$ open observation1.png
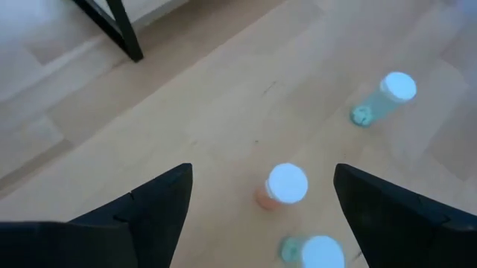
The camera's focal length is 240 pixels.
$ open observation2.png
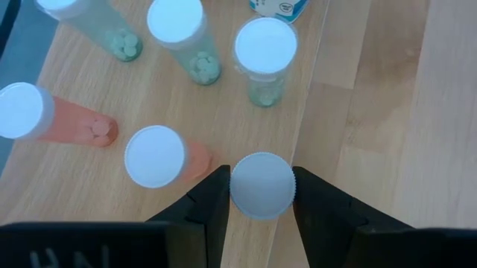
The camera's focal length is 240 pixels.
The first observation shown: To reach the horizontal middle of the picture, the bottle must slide left.
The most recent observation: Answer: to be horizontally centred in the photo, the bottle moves right.
